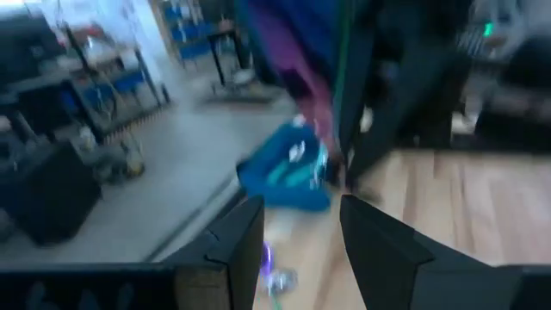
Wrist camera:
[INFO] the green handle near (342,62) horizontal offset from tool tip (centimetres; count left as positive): -2.4
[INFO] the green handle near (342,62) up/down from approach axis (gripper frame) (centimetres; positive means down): -5.2
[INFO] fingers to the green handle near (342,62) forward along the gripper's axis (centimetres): 5.9
